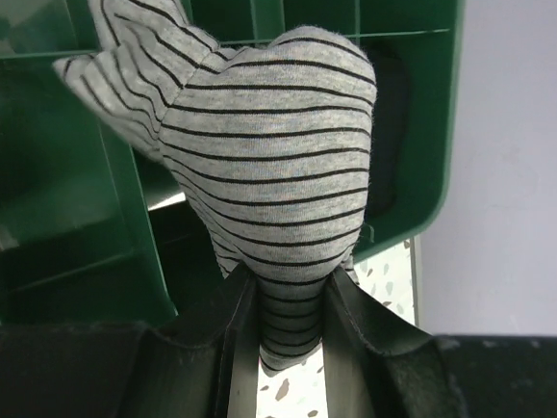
### Distance from camera: which is greater, the surface at (350, 74) or the surface at (524, 76)?
[a] the surface at (524, 76) [b] the surface at (350, 74)
[a] the surface at (524, 76)

### If I drew a straight line from the surface at (106, 149) to the surface at (350, 74), how long would it be?
[a] 50.2 cm [b] 27.4 cm [c] 14.9 cm
[c] 14.9 cm

### How far from the surface at (373, 222) is the surface at (524, 76)?
[a] 153.6 cm [b] 72.6 cm [c] 34.3 cm [d] 16.2 cm
[d] 16.2 cm

### i need the depth for the surface at (534, 145)
[a] 60.0 cm [b] 28.4 cm
[b] 28.4 cm

